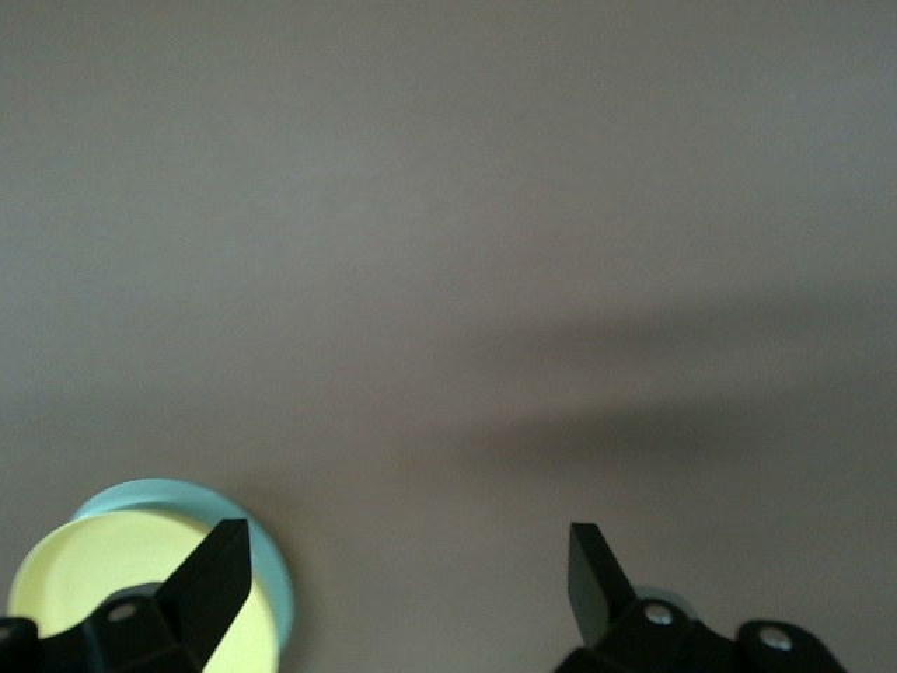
Input: I'm the arm. In my wrist camera, how far is the yellow plate at (98,582) above or below where I'm pointing?
Output: 0.14 meters down.
Input: How far ahead of your fingertips is the yellow plate at (98,582), counting only the way the gripper faces?
Output: Approx. 0.20 meters.
Input: Sideways adjustment for the yellow plate at (98,582)?
Output: 0.23 meters to the left.
